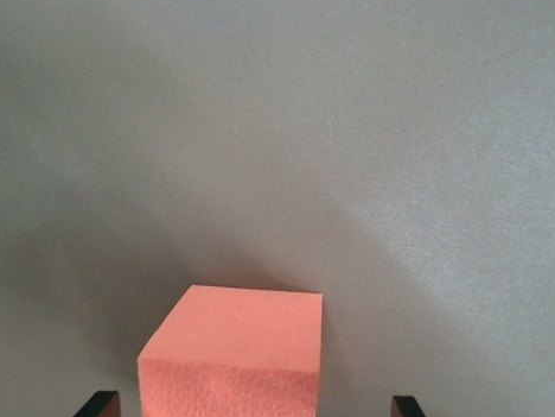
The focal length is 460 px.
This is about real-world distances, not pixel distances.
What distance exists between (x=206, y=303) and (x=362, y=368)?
0.269 ft

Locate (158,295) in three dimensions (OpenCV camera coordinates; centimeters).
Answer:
(-5.6, 4.1, 21.3)

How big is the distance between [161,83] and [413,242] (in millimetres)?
126

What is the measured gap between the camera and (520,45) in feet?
0.593

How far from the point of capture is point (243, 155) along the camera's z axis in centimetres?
19.8

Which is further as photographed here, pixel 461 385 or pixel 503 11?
pixel 461 385

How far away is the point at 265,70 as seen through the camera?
7.50 inches

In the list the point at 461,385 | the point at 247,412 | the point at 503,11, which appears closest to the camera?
the point at 247,412

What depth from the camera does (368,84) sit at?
188mm

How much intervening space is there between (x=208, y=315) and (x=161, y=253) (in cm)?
4.4

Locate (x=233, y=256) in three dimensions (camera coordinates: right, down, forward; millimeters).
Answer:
(-20, 22, 207)

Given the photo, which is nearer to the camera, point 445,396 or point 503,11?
point 503,11

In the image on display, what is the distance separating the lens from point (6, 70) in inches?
7.83

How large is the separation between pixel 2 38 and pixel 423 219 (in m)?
0.192

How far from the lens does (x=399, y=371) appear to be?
8.32 inches

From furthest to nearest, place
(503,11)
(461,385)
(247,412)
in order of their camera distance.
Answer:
(461,385) → (503,11) → (247,412)

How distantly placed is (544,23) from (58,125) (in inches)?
7.91

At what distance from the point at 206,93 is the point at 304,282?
3.60 inches

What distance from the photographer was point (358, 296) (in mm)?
206

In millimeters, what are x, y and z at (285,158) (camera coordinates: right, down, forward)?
(3, -21, 197)

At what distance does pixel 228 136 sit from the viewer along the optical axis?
19.7 centimetres

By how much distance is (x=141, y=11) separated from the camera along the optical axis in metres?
0.190
